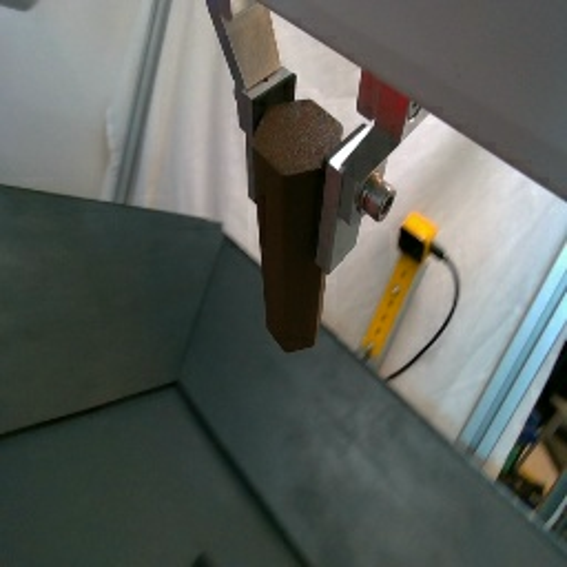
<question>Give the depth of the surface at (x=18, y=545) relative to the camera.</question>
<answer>roughly 303mm</answer>
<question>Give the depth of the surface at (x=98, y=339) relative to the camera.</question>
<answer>roughly 449mm</answer>
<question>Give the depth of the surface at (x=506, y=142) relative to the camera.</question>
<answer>roughly 62mm</answer>
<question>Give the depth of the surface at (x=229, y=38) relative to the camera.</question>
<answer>roughly 112mm</answer>
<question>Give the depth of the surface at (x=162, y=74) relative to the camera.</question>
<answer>roughly 865mm</answer>
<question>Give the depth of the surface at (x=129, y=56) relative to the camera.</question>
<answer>roughly 890mm</answer>
